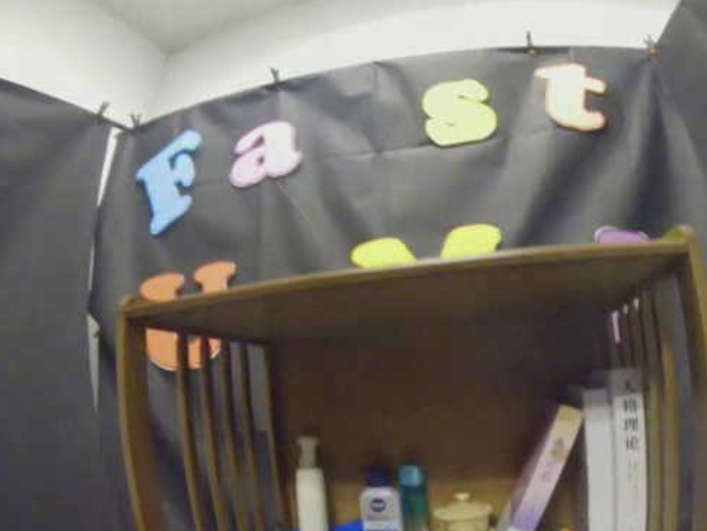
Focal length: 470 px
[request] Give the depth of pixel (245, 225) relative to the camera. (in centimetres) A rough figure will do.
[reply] ~125 cm.
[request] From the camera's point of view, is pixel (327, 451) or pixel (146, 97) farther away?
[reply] Pixel (146, 97).
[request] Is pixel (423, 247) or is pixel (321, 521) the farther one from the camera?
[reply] Pixel (423, 247).
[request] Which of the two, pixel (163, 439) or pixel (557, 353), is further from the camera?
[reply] Pixel (163, 439).
